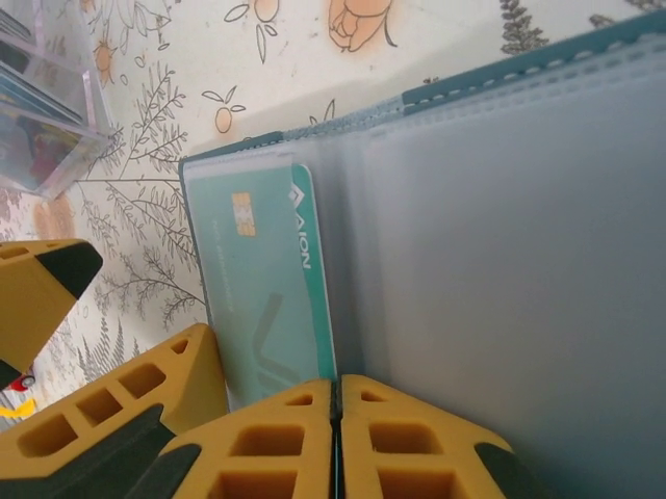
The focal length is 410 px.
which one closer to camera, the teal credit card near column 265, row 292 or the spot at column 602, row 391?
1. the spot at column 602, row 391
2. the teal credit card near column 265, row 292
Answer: 1
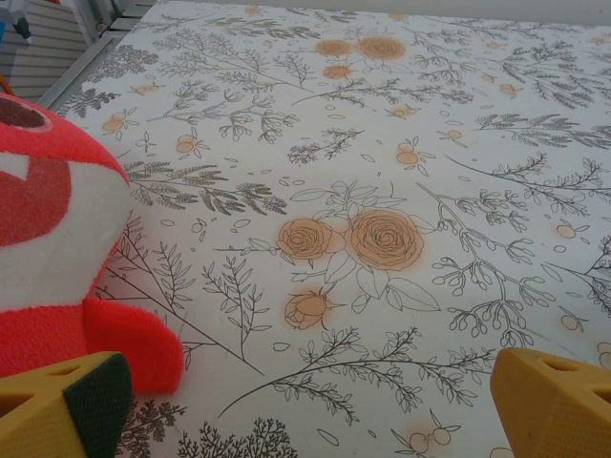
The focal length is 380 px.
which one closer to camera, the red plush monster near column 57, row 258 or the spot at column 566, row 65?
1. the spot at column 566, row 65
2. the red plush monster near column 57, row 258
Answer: 2
